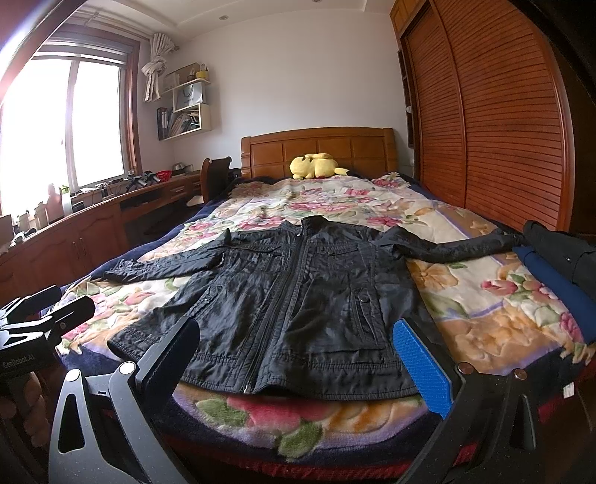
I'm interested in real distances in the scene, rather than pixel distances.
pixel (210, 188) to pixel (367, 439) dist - 164.0 cm
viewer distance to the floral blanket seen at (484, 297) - 33.7 cm
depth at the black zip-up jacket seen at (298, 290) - 43.5 cm
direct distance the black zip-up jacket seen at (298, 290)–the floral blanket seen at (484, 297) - 37.3 cm
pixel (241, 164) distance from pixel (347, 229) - 184.0 cm
